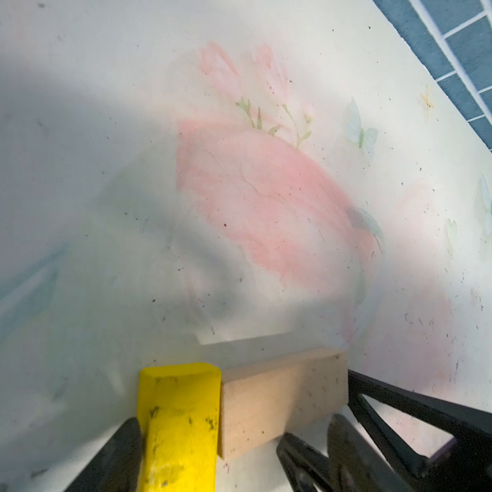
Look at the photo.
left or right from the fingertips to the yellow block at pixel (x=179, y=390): left
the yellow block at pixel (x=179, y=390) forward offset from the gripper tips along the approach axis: 1.0cm
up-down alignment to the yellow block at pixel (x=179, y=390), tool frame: up 0.2cm
